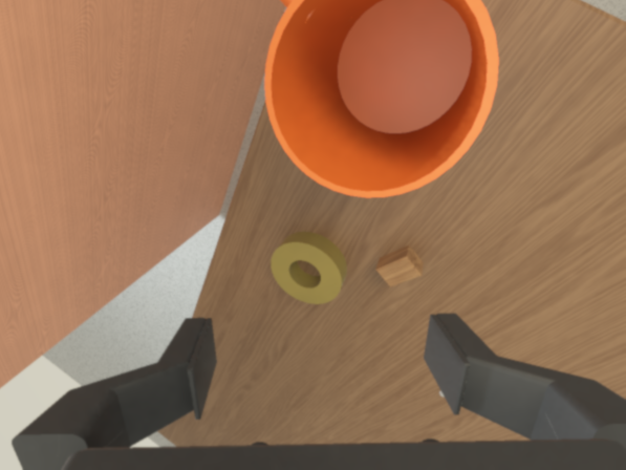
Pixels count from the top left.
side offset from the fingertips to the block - 8 centimeters to the right
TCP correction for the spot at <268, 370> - 4 centimeters to the left, 26 centimeters down
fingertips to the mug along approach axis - 13 centimeters
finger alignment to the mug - 5 centimeters to the right, 10 centimeters up
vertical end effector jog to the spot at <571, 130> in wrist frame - 7 centimeters up
